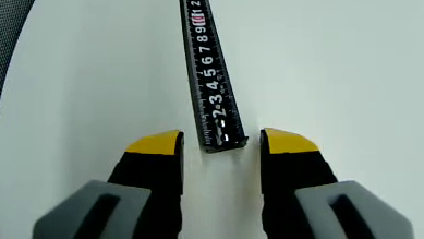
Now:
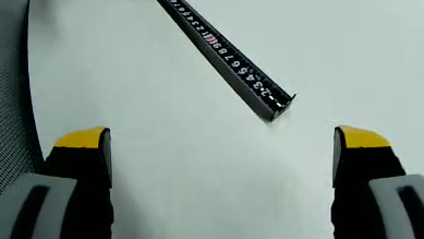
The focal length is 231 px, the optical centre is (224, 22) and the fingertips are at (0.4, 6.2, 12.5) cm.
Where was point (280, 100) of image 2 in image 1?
[230, 133]
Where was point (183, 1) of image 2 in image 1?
out of view
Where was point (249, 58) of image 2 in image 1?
[225, 60]
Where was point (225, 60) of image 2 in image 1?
[196, 51]
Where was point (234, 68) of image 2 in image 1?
[202, 65]
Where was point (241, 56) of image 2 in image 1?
[219, 53]
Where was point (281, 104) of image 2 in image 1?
[229, 139]
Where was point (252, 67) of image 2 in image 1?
[223, 72]
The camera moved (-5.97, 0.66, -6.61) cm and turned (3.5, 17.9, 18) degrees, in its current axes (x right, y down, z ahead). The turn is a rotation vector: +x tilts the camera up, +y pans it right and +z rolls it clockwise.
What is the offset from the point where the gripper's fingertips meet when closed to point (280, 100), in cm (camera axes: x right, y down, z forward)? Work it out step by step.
Same point in image 1: (230, 133)
Lens distortion: large, but it mostly cancels out here
Corrected for the turn = (230, 133) rotated by (-3.5, -17.9, -18) degrees = (195, 157)
Parallax in x = 195 - 280 = -85 px
Pixels from centre = 195 - 224 = -29 px
Depth = (focal length · move right - pixels from centre · move ahead) / parallax = (231 · (-5.97) - (-29) · (-6.61)) / (-85) = (-1379.07 - 191.69) / (-85) = -1570.76 / (-85) = 18.5 cm
Right of the camera ≈ 4.8 cm
Down from the camera ≈ 6.6 cm
Offset = (right, down, depth) - fingertips = (4.8, 6.6, 18.5) - (0.4, 6.2, 12.5) = (4.4, 0.4, 6.0) cm
Would closing now pinch that exact spot? no
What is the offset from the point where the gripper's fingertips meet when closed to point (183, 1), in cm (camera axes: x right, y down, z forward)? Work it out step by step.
Same point in image 1: out of view, so can't triangulate
Estimated depth ≈ 28.1 cm
Right of the camera = (x - centre x) · depth / focal length = (183 - 224) · 28.1 / 231 = -5.0 cm
Down from the camera = (y - centre y) · depth / focal length = (1 - 22) · 28.1 / 231 = -2.6 cm
Offset = (right, down, depth) - fingertips = (-5.0, -2.6, 28.1) - (0.4, 6.2, 12.5) = (-5.4, -8.8, 15.6) cm
Would closing now pinch that exact spot? no
